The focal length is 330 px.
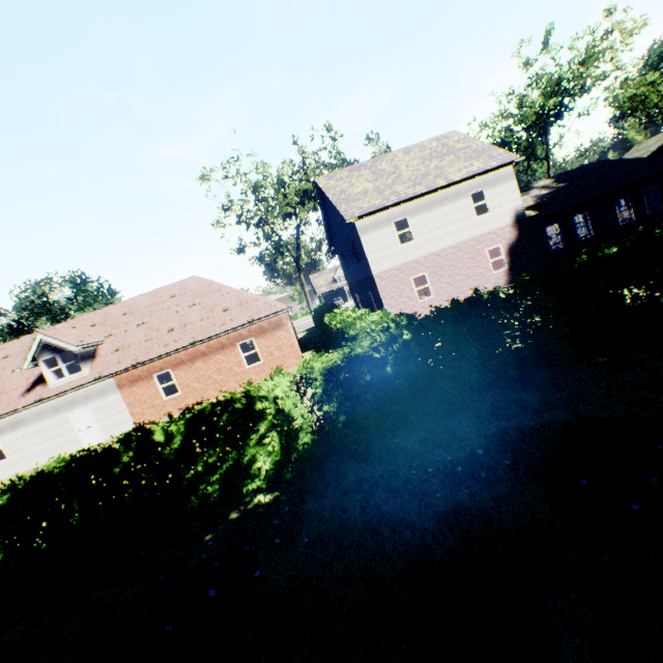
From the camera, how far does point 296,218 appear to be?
37562 mm

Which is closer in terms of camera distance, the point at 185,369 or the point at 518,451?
the point at 518,451

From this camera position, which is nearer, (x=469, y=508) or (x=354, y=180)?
(x=469, y=508)

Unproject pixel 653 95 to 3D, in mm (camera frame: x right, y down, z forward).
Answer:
(57309, -41990, 59062)

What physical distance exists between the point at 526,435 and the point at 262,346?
614 inches

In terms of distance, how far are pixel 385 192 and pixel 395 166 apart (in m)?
3.61

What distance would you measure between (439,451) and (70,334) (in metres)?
21.6

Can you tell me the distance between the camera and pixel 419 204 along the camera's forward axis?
1967 cm

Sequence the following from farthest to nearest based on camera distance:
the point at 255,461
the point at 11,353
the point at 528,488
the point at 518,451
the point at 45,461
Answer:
the point at 11,353 > the point at 45,461 > the point at 255,461 > the point at 518,451 > the point at 528,488

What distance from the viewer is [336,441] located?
7.67 meters

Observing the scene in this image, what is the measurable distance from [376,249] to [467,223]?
5844 mm

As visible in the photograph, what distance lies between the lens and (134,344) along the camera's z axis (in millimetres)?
19766

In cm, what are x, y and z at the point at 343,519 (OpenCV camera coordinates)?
(19, 308, 542)

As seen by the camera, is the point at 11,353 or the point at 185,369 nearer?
the point at 185,369

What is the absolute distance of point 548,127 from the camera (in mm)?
30719

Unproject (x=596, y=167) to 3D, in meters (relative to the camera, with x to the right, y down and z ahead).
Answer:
(19.24, -11.93, 24.09)

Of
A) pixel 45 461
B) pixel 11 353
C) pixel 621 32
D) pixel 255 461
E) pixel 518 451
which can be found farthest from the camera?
pixel 621 32

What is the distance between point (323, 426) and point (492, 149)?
21.9m

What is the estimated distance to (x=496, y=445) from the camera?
19.1 feet

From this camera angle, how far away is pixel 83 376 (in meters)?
18.8

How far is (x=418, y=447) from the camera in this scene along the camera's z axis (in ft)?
22.0

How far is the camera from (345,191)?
2156cm

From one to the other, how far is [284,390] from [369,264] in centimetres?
1433
